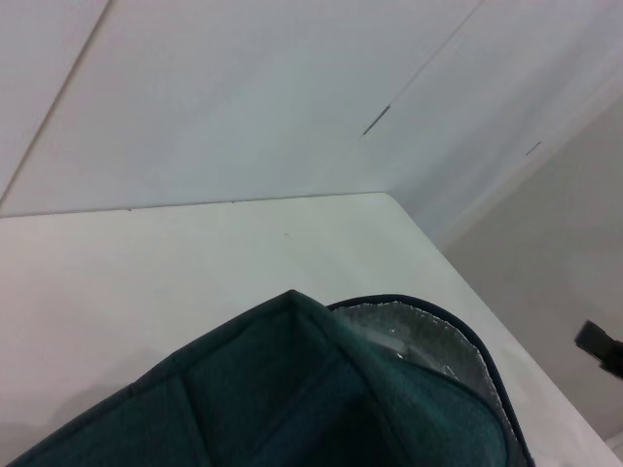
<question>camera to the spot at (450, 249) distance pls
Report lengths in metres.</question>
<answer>1.767 metres.</answer>
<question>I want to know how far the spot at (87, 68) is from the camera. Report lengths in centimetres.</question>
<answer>33.8 centimetres.</answer>
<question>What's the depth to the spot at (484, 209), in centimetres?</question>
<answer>160.6 centimetres.</answer>
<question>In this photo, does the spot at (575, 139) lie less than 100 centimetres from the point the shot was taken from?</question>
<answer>No.</answer>
